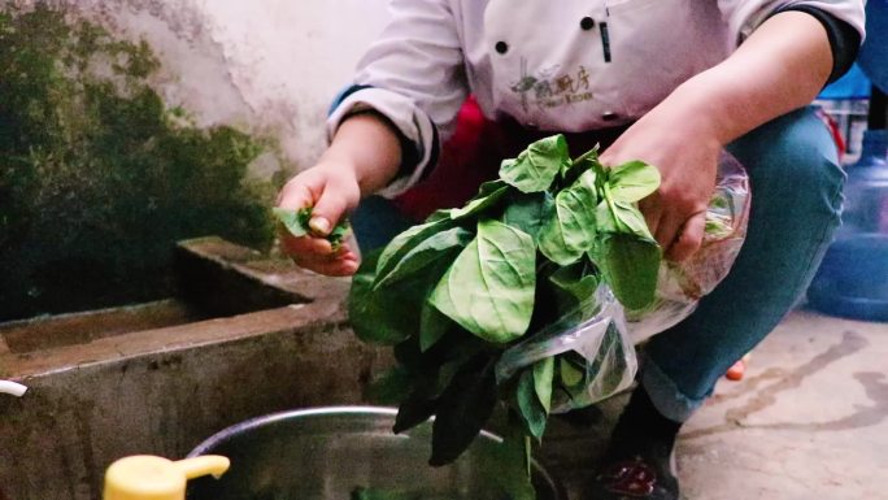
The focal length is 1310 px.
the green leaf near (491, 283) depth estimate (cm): 100
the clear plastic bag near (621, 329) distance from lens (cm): 110
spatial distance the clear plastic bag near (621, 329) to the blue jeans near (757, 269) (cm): 26
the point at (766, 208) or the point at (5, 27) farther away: point at (5, 27)
